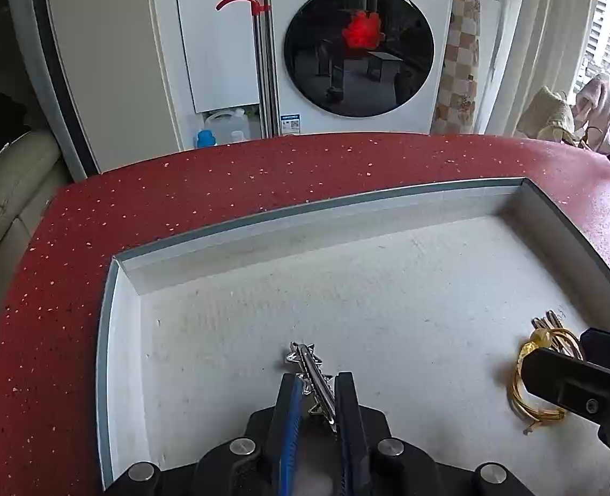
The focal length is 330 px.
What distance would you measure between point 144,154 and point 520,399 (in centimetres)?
93.9

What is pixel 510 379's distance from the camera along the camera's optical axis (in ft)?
0.456

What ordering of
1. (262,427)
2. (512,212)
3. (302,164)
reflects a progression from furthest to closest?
(302,164) > (512,212) > (262,427)

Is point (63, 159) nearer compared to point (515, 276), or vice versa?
point (515, 276)

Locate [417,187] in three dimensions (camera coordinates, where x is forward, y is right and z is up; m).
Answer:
(0.196, 0.069, 0.039)

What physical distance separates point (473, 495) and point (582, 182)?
40.5 cm

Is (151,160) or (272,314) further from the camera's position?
(151,160)

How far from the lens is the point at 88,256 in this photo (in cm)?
22.2

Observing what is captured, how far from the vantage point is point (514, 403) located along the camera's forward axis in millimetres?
129

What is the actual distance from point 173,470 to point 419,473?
6.0 centimetres

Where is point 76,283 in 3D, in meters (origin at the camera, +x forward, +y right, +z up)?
(0.203, -0.170, -0.020)

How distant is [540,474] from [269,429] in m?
0.139

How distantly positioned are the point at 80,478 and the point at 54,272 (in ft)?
0.546

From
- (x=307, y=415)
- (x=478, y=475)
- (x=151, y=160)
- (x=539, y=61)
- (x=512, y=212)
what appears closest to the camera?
(x=478, y=475)

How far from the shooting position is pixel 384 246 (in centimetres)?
20.7

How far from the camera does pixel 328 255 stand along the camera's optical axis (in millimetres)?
203

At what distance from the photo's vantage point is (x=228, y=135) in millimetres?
1073

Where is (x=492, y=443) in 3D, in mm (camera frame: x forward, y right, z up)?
(117, 88, -89)

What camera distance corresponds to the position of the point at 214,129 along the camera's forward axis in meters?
1.089

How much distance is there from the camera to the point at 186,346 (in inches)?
6.40

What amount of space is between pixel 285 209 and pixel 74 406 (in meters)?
0.168

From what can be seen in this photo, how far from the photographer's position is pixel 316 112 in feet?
3.593
